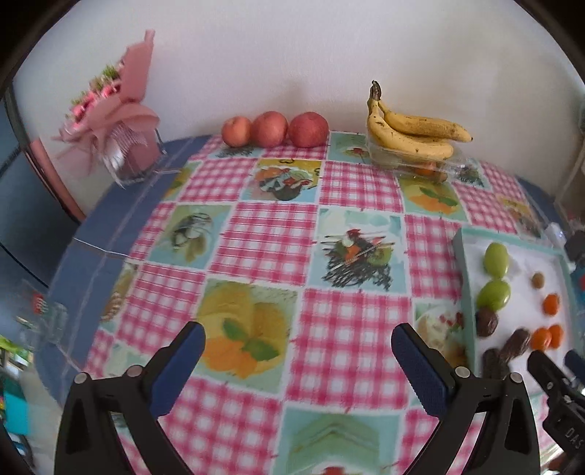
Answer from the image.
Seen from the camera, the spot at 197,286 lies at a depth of 26 centimetres.
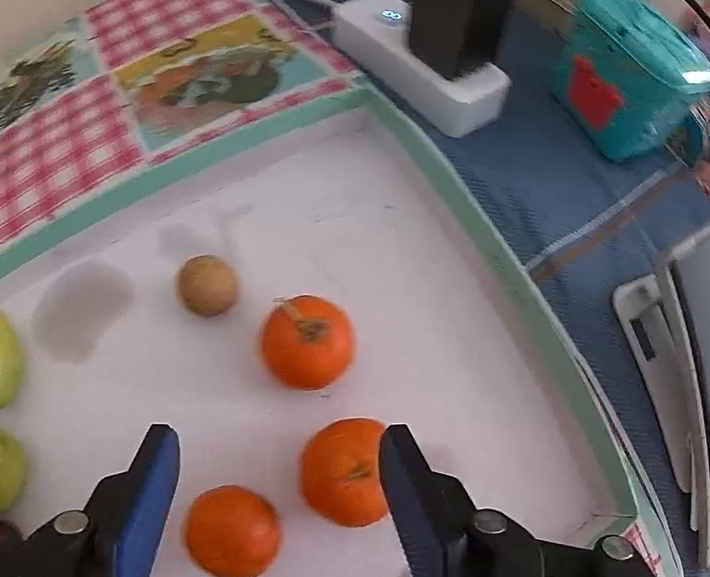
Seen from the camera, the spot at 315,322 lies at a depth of 16 centimetres.
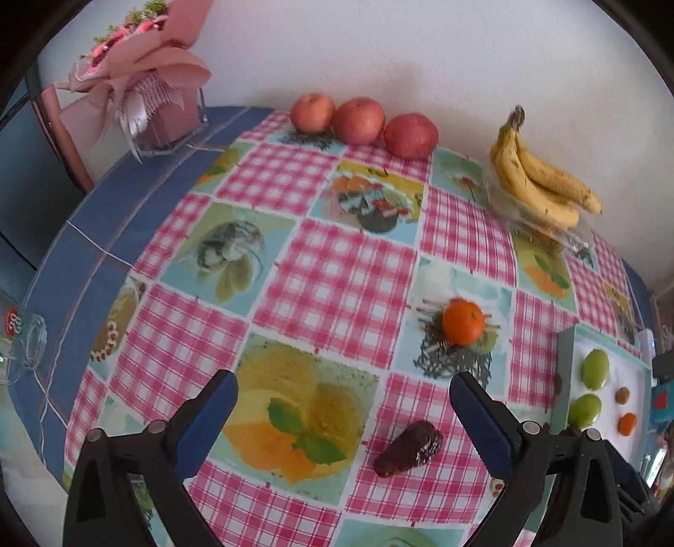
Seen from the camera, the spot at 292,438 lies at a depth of 17 centimetres.
